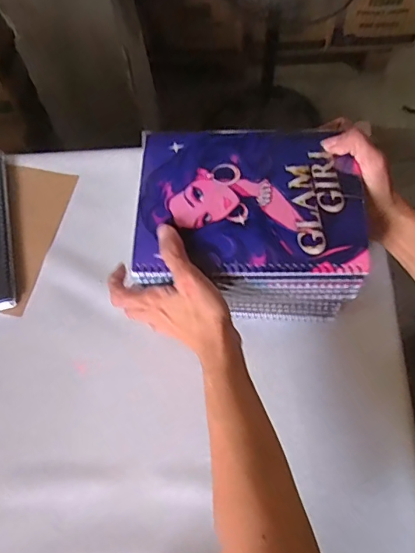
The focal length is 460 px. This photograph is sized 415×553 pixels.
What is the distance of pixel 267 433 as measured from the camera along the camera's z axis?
0.34m

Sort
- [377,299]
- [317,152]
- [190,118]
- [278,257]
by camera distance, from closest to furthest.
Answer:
[278,257]
[317,152]
[377,299]
[190,118]

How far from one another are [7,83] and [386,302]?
4.171 ft

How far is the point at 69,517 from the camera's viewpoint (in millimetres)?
413

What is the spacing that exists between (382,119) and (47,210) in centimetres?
142.7

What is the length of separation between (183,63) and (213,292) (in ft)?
4.55

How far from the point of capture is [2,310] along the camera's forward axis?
514mm

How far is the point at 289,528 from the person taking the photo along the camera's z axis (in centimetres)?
29.1

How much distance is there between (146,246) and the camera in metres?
0.41

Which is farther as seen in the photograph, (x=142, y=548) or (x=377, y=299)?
(x=377, y=299)

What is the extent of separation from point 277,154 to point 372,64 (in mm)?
1464

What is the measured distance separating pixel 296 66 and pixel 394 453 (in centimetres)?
160.2

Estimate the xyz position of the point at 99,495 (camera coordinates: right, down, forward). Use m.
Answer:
(-0.104, 0.212, 0.419)

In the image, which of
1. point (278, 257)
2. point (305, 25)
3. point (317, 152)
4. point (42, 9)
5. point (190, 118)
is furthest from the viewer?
point (190, 118)

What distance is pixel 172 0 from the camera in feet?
4.71

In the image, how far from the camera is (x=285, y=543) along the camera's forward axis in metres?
0.28

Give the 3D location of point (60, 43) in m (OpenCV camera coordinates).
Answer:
(-0.340, -0.527, 1.112)

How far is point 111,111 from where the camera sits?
4.095 ft

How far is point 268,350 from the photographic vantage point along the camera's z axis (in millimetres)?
475

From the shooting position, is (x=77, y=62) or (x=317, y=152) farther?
(x=77, y=62)

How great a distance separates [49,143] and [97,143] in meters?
0.28

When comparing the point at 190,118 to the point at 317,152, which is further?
the point at 190,118

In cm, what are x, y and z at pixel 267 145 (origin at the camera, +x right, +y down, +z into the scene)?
(5.5, -11.9, 44.4)
